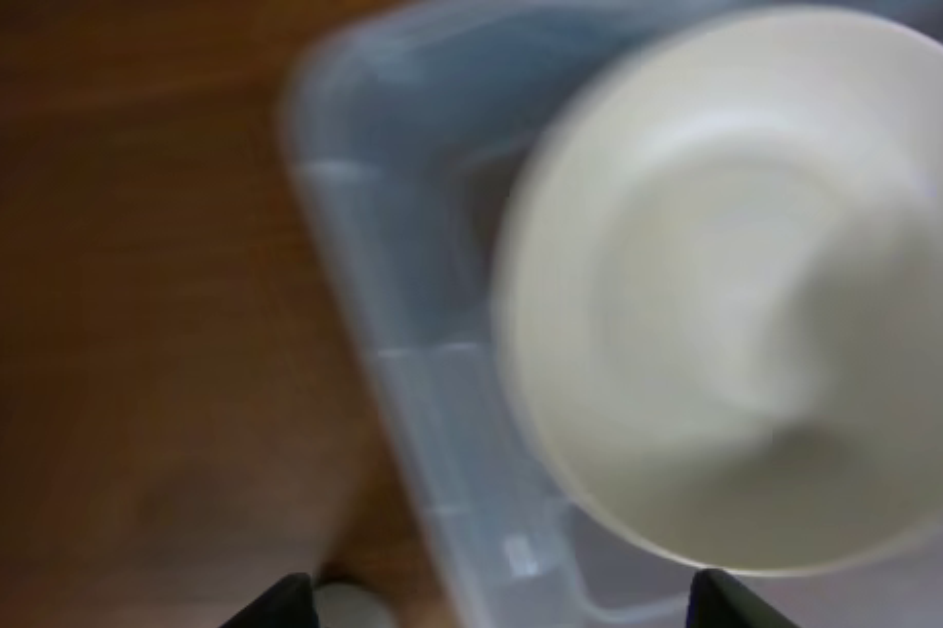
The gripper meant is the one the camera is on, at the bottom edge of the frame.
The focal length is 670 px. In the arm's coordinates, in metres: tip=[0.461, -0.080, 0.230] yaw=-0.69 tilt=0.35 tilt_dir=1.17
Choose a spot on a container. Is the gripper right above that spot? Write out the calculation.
Container: pixel (430, 93)
Where the gripper would land: (553, 408)
Gap right in the image ~ -0.043 m
Gap up in the image ~ 0.111 m
Image right, in the arm's axes = (cos(yaw), sin(yaw)) = (cos(-0.69), sin(-0.69)) = (0.771, -0.637)
Image up, in the arm's axes = (-sin(yaw), cos(yaw)) = (0.637, 0.771)
Move = gap right * image right + gap up * image up = -0.043 * (0.771, -0.637) + 0.111 * (0.637, 0.771) = (0.038, 0.113) m
Target = tip + move = (0.461, -0.080) + (0.038, 0.113) = (0.499, 0.033) m
Length of the move = sqrt(0.038**2 + 0.113**2) = 0.119 m
Lined up (within 0.02 m)? 0.119 >= 0.02, so no
